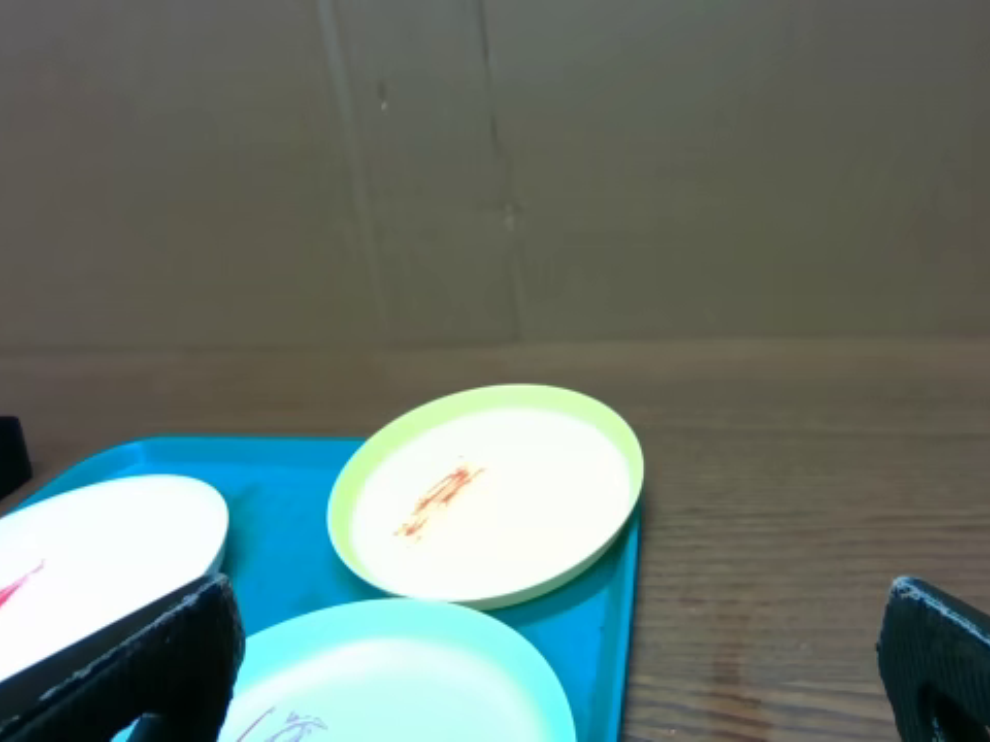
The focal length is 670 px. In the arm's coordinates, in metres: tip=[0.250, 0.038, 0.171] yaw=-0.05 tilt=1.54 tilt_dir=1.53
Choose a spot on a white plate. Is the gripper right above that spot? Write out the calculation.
White plate: at (79, 557)
Going straight down, the gripper lands: below the image
Offset right in the image: about -0.312 m
Offset up in the image: about 0.238 m
Image right, in the arm's axes = (cos(yaw), sin(yaw)) = (cos(-0.05), sin(-0.05)) = (0.999, -0.050)
Image up, in the arm's axes = (-sin(yaw), cos(yaw)) = (0.050, 0.999)
Move = offset right * image right + offset up * image up = -0.312 * (0.999, -0.050) + 0.238 * (0.050, 0.999) = (-0.300, 0.253) m
Goal = tip + move = (0.250, 0.038) + (-0.300, 0.253) = (-0.050, 0.291) m
Distance to move = sqrt((-0.300)^2 + 0.253^2) = 0.392 m
Lined up (within 0.02 m)? 0.392 >= 0.02, so no
